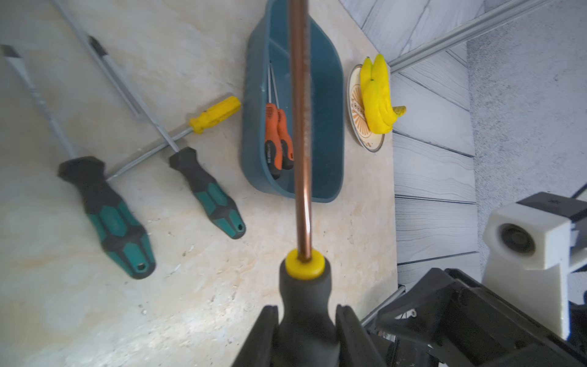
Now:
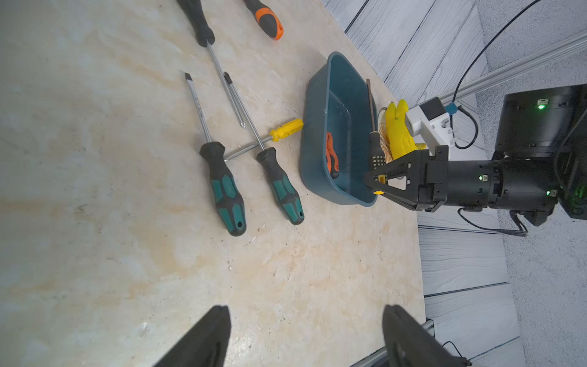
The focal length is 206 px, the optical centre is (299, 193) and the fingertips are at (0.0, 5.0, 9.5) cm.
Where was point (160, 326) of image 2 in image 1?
out of view
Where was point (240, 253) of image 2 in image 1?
[159, 289]
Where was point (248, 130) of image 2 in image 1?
[149, 124]
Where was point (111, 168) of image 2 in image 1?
out of view
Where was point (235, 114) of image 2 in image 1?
[123, 102]
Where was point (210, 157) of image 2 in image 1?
[78, 181]
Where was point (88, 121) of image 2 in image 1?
out of view
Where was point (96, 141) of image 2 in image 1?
out of view
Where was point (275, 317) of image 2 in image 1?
[218, 345]
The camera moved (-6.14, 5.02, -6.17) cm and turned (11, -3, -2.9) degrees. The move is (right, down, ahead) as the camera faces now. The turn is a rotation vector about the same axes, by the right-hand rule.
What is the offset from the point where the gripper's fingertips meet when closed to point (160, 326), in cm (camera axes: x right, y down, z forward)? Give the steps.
Match in image 1: out of view, so can't triangulate
Depth by eye ≈ 18.6 cm
Right of the camera ≈ -12.7 cm
Down from the camera ≈ 11.2 cm
From the fingertips = (right, down, depth) - fingertips = (-12.7, 11.2, 18.6) - (0.0, 5.0, 9.5) = (-12.7, 6.2, 9.1) cm
Would closing now pinch that exact spot? no
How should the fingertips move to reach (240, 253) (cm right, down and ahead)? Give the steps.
Match in image 1: (159, 289)
Lens distortion: small
Without the rotation = (159, 289) rotated by (-11, 3, 2.9) degrees = (154, 330)
Disparity in x = 154 - 240 = -86 px
Pixels from centre = 154 - 299 = -145 px
Depth = (focal length · move right - pixels from centre · move ahead) / disparity = (206 · (-6.14) - (-145) · (-6.17)) / (-86) = (-1264.84 - 894.65) / (-86) = -2159.49 / (-86) = 25.1 cm
Right of the camera ≈ -7.2 cm
Down from the camera ≈ 6.9 cm
From the fingertips = (right, down, depth) - fingertips = (-7.2, 6.9, 25.1) - (0.0, 5.0, 9.5) = (-7.2, 1.9, 15.6) cm
Would closing now pinch that exact spot? no
